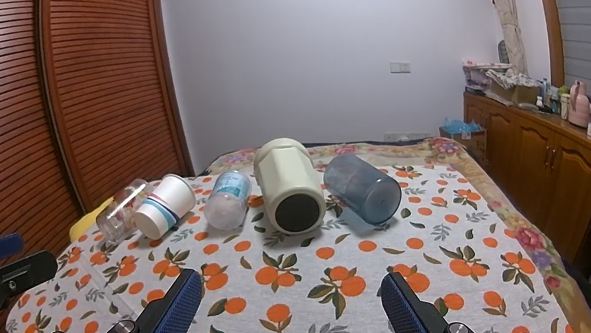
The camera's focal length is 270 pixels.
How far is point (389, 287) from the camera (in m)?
0.11
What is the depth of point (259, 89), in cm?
211.8
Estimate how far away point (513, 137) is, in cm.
122.4
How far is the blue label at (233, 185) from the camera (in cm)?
38.9
